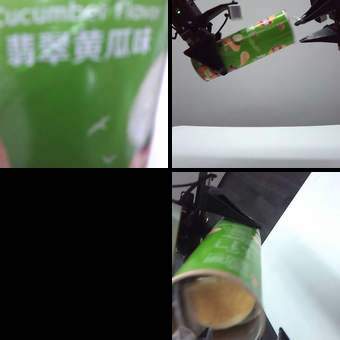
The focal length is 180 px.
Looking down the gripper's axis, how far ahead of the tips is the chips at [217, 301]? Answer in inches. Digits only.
1.3
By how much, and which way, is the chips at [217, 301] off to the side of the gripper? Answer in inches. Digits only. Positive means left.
0.9
